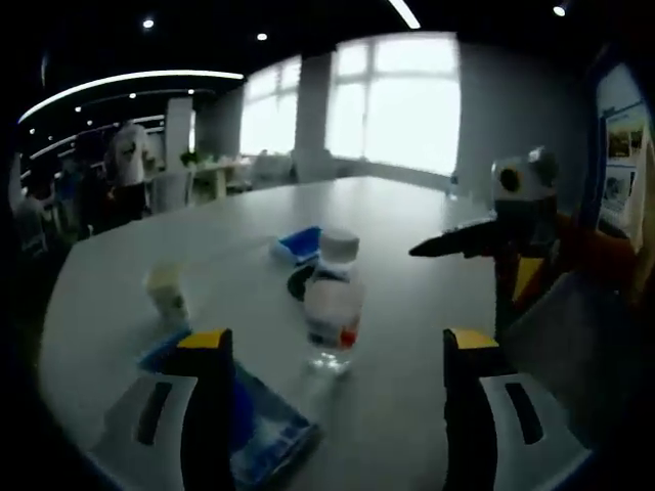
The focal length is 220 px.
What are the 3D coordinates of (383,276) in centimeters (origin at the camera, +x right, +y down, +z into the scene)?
(9.8, 7.6, 43.8)

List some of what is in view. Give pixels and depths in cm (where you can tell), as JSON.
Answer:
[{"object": "white lid", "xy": [339, 242], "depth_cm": 16.6}, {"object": "blue tissue pack", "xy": [300, 242], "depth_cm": 50.0}, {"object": "clear water bottle", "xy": [333, 315]}, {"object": "black cable", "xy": [300, 282]}, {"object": "white table", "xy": [409, 338], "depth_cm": 28.3}, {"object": "blue flat packet", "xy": [260, 425]}]

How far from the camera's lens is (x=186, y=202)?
4.628 ft

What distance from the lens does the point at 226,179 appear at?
3.215 m

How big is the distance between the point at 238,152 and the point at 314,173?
327.6cm

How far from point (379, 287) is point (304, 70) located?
11.408 ft

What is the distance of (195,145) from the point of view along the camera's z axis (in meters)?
4.848

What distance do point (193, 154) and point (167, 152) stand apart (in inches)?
82.80

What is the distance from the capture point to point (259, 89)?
321.6cm

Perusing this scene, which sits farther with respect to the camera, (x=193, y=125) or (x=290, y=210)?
(x=193, y=125)

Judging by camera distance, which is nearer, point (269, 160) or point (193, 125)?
point (269, 160)

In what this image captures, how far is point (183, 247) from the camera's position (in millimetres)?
480

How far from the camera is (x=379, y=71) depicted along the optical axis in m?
2.003

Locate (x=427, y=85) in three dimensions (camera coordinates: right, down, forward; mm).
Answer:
(990, -1677, 1763)

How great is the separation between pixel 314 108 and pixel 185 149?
11.982ft

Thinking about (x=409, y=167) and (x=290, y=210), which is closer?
(x=290, y=210)

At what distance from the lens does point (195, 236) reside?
548 millimetres

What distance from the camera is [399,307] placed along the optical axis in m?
0.349
